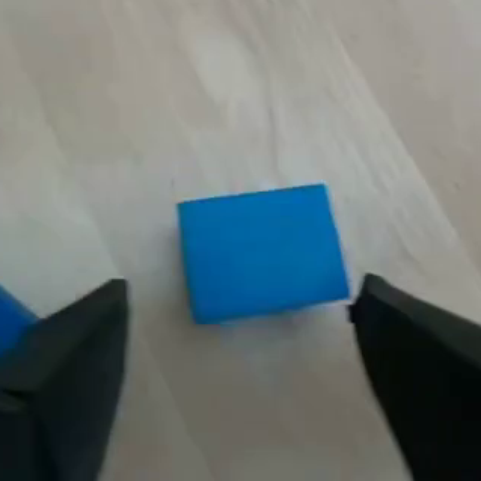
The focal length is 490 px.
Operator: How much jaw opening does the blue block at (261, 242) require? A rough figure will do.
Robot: approximately 38 millimeters
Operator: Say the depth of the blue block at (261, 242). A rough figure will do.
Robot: approximately 119 millimeters
